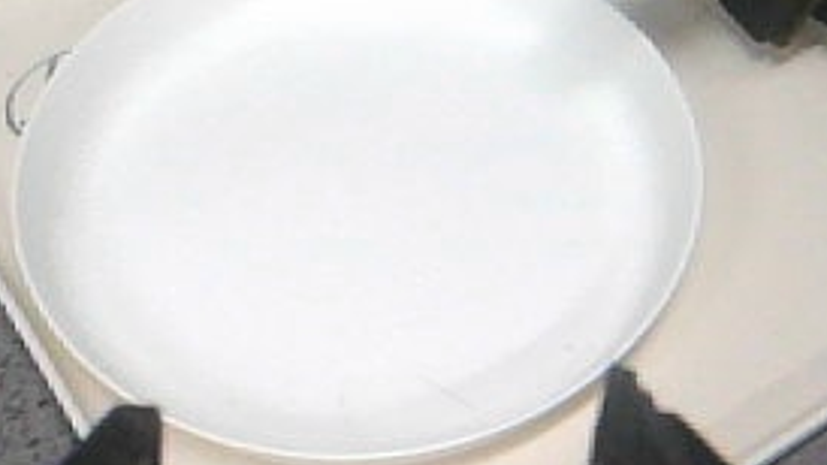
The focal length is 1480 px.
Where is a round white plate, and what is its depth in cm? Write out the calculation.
Position in the image: (363, 179)
Edges: (16, 196), (698, 196)
Size in the image = 698 − 16 = 682 px
Real size ≈ 18.1 cm
Distance from the camera = focal length × real size ÷ size in the image = 1480 × 18.1 ÷ 682 = 39.3 cm
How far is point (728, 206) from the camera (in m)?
0.403
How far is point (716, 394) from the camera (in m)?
0.367
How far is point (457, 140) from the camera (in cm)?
42.0
